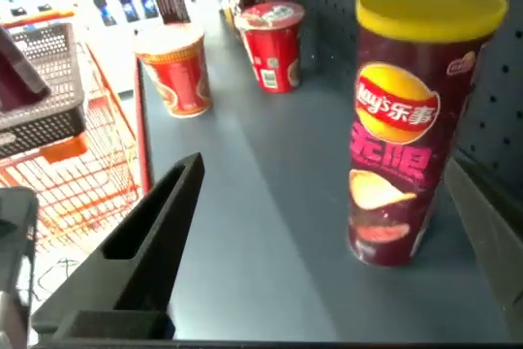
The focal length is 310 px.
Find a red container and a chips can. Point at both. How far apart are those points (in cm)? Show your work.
Red container: at (169, 49), depth ≈ 39.3 cm
Chips can: at (423, 37), depth ≈ 14.0 cm
Gap in the image plane ≈ 24.4 cm
Depth gap = 39.3 - 14.0 = 25.3 cm
Total distance = √(gap in the image plane² + depth gap²) = √(24.4² + 25.3²) = 35.1 cm
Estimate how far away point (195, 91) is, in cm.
45.3
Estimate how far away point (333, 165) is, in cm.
39.1
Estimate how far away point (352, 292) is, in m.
0.28
